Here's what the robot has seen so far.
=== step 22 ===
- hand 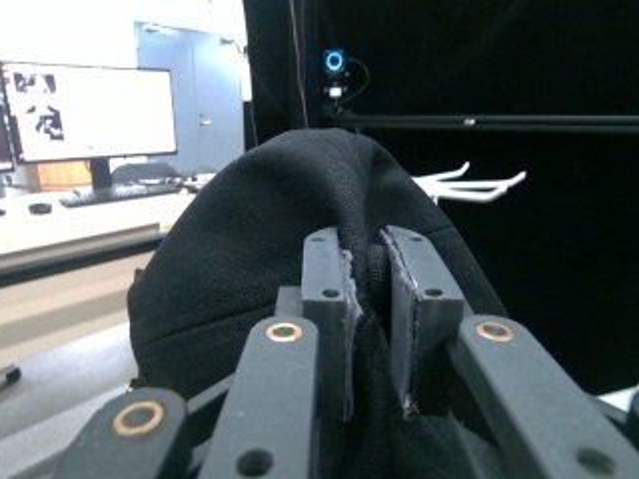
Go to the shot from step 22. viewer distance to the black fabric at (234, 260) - 0.14 m
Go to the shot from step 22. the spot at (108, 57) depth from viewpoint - 3.78 m
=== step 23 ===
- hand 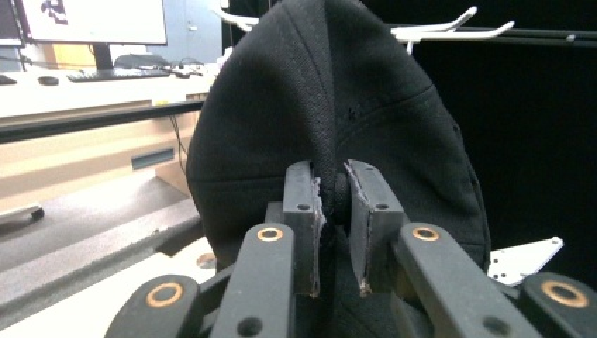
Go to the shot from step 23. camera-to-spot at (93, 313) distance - 0.45 m
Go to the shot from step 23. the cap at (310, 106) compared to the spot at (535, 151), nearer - the cap at (310, 106)
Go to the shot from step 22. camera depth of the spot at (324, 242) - 0.11 m
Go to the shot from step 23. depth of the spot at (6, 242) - 1.34 m
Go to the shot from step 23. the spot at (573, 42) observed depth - 0.83 m
